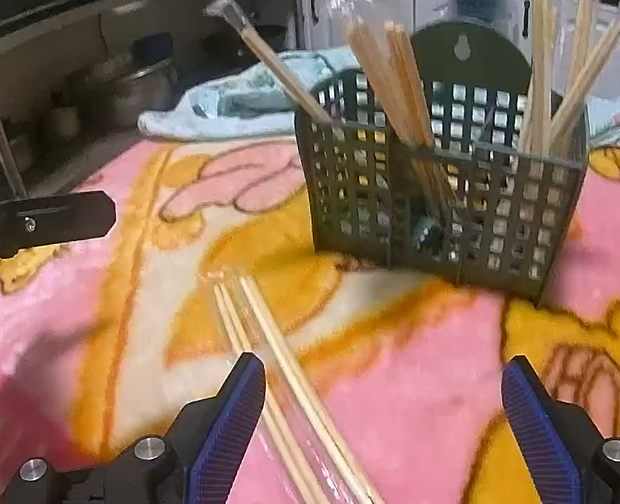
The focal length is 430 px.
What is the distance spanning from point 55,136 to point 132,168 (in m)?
0.709

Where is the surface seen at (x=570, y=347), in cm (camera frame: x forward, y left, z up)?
(22.3, -15.6, -5.9)

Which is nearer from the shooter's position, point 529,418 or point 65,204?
point 529,418

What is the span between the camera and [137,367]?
25.8cm

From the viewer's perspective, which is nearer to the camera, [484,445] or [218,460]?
[218,460]

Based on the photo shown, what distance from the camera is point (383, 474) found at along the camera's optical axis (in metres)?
0.187

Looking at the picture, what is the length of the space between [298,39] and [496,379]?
1558mm

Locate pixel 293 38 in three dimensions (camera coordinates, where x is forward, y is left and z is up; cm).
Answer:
(149.9, 8.6, 80.6)

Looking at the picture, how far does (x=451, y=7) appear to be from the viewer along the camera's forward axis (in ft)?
3.891

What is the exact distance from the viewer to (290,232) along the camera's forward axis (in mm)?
350

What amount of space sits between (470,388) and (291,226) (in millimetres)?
198

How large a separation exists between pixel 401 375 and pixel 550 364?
0.292 feet

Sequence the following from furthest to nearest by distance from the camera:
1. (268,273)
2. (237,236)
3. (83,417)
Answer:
(237,236) > (268,273) > (83,417)

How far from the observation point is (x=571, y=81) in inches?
8.71

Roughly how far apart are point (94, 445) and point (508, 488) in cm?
22.7

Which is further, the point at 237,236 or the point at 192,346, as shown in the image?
the point at 237,236

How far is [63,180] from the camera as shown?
0.863 metres

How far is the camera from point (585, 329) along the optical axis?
0.231 metres

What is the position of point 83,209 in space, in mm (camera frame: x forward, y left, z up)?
(152, 90, 16)

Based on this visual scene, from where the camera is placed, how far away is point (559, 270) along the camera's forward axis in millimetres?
274

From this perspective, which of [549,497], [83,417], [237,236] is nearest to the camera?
[549,497]

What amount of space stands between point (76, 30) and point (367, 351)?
1.319 metres

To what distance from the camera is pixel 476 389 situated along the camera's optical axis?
21.5cm
